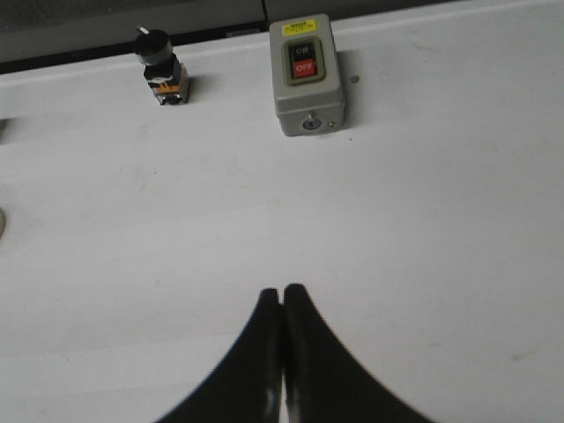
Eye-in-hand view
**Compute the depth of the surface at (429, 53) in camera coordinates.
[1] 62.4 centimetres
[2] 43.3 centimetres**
2

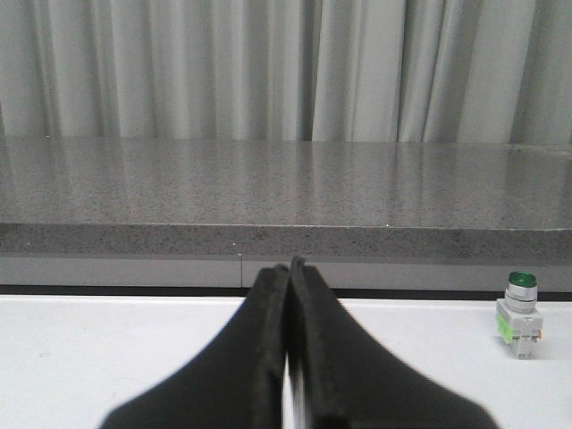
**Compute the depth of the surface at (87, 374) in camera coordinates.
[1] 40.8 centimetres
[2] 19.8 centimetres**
1

